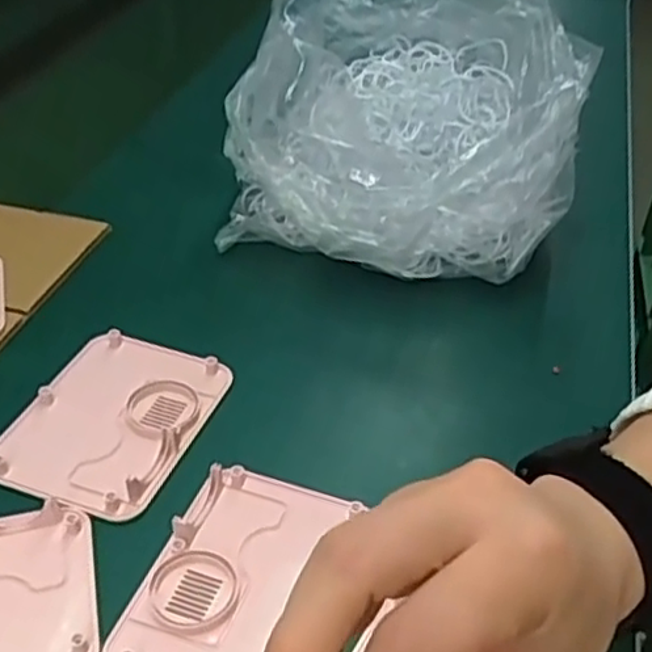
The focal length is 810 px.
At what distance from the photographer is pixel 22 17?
3.598 feet

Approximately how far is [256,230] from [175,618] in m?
0.309

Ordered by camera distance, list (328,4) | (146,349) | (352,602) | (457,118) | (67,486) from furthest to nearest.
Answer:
(328,4) > (457,118) > (146,349) > (67,486) > (352,602)

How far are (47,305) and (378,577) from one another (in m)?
0.419

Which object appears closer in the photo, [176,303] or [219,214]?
[176,303]

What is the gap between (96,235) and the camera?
0.608m

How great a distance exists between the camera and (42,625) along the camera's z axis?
1.202 feet

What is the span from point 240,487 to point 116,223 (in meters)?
0.282

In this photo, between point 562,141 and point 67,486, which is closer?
point 67,486

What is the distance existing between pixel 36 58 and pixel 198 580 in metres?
0.924

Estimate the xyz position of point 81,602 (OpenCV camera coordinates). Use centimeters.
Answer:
(-11.3, 12.9, 37.7)

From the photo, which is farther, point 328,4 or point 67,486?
point 328,4

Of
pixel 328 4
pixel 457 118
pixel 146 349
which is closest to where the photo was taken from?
pixel 146 349

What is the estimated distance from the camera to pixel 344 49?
67.3cm

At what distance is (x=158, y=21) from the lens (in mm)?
1447

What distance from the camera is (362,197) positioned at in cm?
52.4

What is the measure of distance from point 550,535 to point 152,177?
0.534 meters

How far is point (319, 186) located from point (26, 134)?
782mm

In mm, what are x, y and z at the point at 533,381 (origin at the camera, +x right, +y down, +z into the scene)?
(151, 40, 580)

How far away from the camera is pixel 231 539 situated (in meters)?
0.403

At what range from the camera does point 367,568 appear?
0.611ft

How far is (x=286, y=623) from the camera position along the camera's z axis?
0.614 feet

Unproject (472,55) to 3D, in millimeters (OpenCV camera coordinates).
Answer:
(113, -206, 624)
